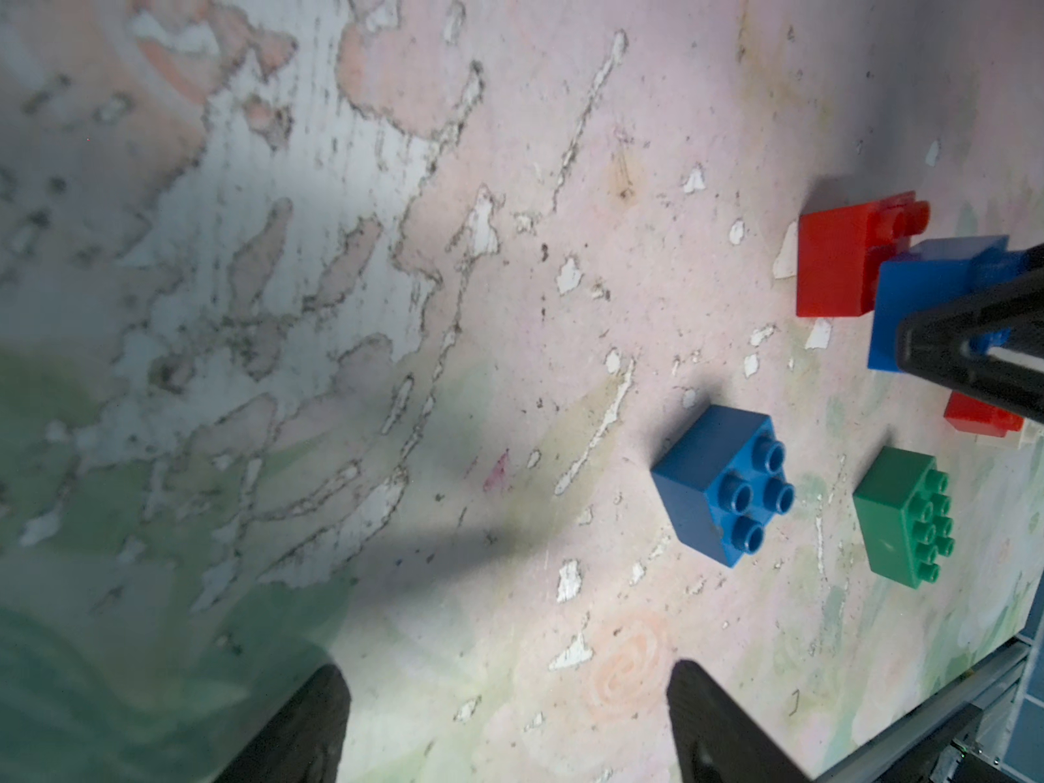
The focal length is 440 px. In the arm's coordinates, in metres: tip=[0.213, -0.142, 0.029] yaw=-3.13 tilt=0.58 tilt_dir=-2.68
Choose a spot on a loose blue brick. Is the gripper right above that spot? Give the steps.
Loose blue brick: at (718, 485)
Spot straight below the gripper: (471, 621)
Offset right in the image ≈ 0.065 m
Offset up in the image ≈ 0.027 m
Image right, in the arm's axes = (cos(yaw), sin(yaw)) = (cos(-3.13), sin(-3.13)) = (-1.000, -0.012)
Image up, in the arm's axes = (-sin(yaw), cos(yaw)) = (0.012, -1.000)
Move = offset right × image right + offset up × image up = 0.065 × (-1.000, -0.012) + 0.027 × (0.012, -1.000) = (-0.065, -0.028) m
New position = tip + move = (0.213, -0.142) + (-0.065, -0.028) = (0.148, -0.170) m
Length of the move = √((-0.065)² + (-0.028)²) = 0.071 m
Lined up (within 0.02 m)? 0.071 ≥ 0.02, so no
